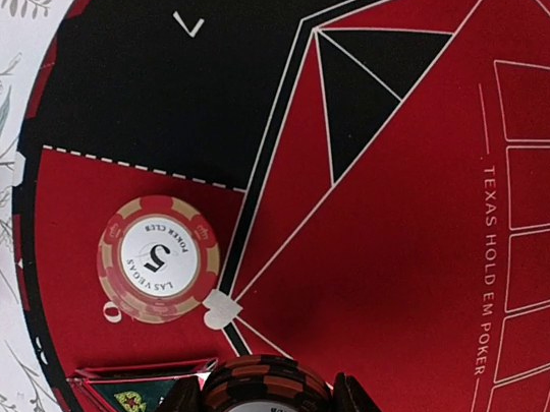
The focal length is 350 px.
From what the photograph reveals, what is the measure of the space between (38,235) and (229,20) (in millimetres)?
118

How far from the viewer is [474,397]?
129 mm

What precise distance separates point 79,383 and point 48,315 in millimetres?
34

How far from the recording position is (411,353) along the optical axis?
4.99 inches

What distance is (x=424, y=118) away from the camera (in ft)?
0.40

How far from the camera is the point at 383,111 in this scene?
4.76 inches

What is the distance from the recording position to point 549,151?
0.12m

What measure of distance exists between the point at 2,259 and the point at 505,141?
0.755 ft

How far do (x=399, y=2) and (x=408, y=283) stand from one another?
11.2 cm

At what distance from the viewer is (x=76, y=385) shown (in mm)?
127

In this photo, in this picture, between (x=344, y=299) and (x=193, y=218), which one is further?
(x=344, y=299)

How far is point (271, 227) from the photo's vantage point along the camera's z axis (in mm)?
123

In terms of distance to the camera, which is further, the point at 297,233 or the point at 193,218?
the point at 297,233

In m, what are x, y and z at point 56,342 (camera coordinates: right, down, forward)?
(-0.098, 0.061, 0.127)

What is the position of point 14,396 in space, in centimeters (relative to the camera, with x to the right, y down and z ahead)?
(-14.1, 10.3, 13.2)

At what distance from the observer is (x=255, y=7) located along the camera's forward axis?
0.12m

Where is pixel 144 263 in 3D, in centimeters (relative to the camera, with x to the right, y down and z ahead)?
(-4.1, 1.8, 10.4)

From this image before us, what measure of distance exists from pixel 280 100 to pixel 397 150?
4.6 cm

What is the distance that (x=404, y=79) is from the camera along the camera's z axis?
12.0 cm

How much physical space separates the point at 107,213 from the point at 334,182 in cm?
8.6

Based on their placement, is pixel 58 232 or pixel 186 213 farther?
pixel 58 232
